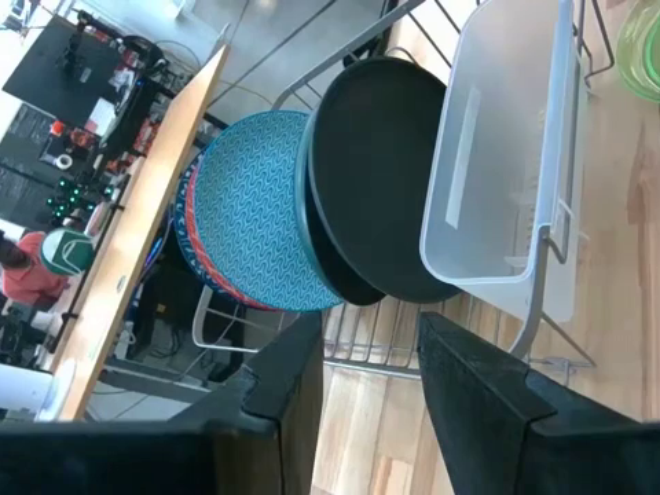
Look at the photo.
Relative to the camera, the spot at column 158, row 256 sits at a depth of 89 in.
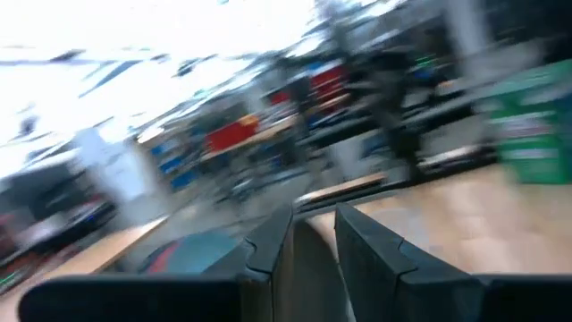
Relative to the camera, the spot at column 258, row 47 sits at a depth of 142 in.
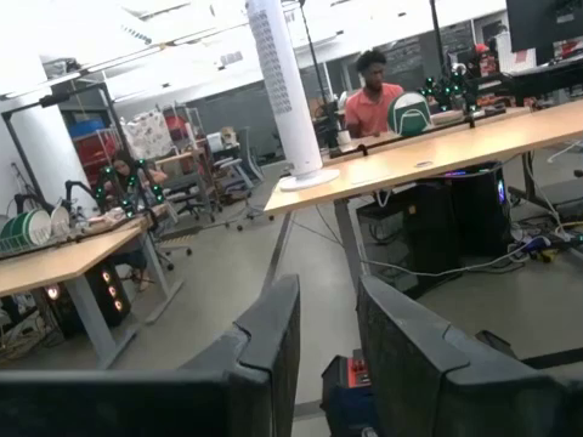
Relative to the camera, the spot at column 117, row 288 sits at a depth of 107 in.
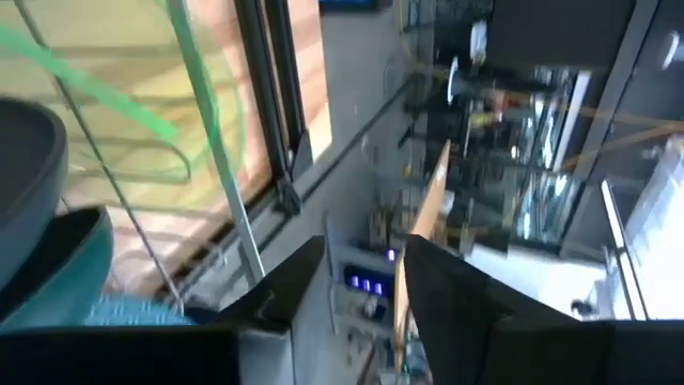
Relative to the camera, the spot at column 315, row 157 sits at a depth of 23 in.
